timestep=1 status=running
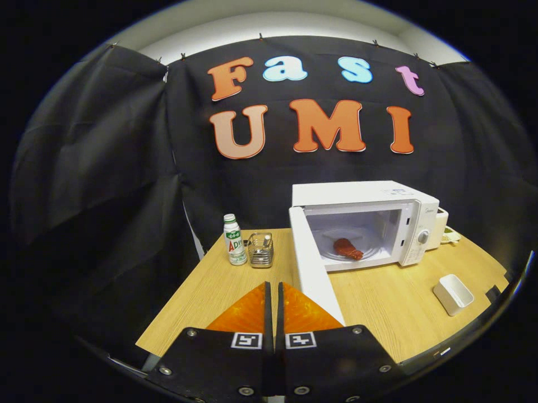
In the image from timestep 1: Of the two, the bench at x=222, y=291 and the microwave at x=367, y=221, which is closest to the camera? The nearer to the camera, of the bench at x=222, y=291 and the microwave at x=367, y=221, is the bench.
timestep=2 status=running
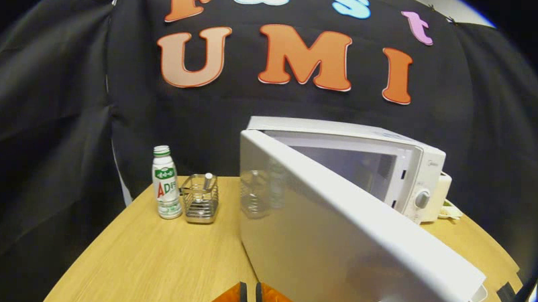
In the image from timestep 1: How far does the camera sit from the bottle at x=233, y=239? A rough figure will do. The range from the camera to the bottle at x=233, y=239 is 0.54 meters.
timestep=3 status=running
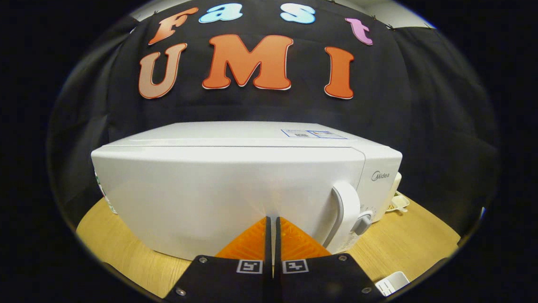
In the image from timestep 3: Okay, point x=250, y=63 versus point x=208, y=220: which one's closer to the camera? Measured from the camera, the closer of point x=250, y=63 and point x=208, y=220 is point x=208, y=220.
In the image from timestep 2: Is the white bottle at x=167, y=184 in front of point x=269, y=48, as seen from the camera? yes
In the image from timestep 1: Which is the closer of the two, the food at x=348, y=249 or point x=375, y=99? Comparing the food at x=348, y=249 and point x=375, y=99, the smaller distance from the camera belongs to the food at x=348, y=249.
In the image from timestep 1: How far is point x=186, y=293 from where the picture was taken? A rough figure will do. From the lens, point x=186, y=293 is about 0.41 meters away.
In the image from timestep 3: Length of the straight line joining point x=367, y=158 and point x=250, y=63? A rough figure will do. The segment joining point x=367, y=158 and point x=250, y=63 has a length of 0.58 meters.
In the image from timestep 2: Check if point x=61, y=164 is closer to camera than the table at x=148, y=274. no
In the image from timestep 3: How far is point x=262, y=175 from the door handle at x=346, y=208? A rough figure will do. The 3D distance between point x=262, y=175 and the door handle at x=346, y=208 comes to 0.08 meters.
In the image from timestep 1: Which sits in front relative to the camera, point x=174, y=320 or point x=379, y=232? Between point x=174, y=320 and point x=379, y=232, the one that comes first in depth is point x=174, y=320.
